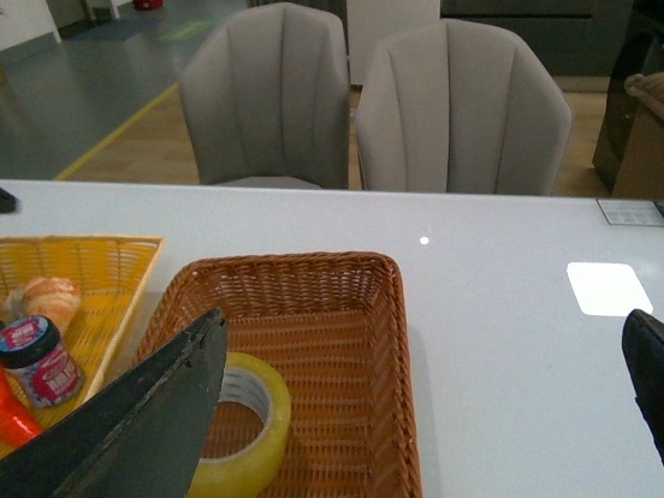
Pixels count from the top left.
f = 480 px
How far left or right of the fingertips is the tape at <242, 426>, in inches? 5.4 inches to the left
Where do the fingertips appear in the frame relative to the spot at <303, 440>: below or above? above
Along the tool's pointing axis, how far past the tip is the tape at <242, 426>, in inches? 7.9 inches
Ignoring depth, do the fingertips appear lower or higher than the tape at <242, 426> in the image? higher
